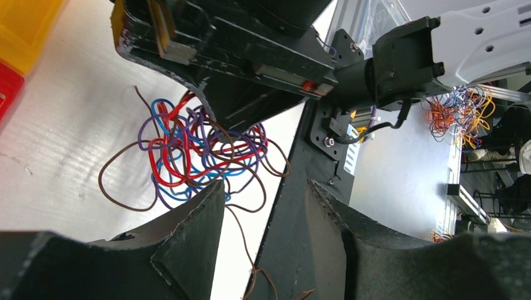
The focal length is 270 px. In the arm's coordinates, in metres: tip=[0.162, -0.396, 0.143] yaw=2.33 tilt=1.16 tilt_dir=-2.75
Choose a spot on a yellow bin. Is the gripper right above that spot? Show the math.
Yellow bin: pixel (28, 15)
Going straight down, the gripper lands at: (179, 189)
Gap right in the image ~ -0.113 m
Gap up in the image ~ 0.097 m
Image right, in the arm's axes = (cos(yaw), sin(yaw)) = (cos(2.33), sin(2.33)) = (-0.688, 0.725)
Image up, in the arm's axes = (-sin(yaw), cos(yaw)) = (-0.725, -0.688)
Move = gap right * image right + gap up * image up = -0.113 * (-0.688, 0.725) + 0.097 * (-0.725, -0.688) = (0.007, -0.149) m
New position = tip + move = (0.162, -0.396) + (0.007, -0.149) = (0.169, -0.545) m
Length of the move = sqrt(0.007**2 + (-0.149)**2) = 0.149 m
Lined up (within 0.02 m)? 0.149 >= 0.02, so no
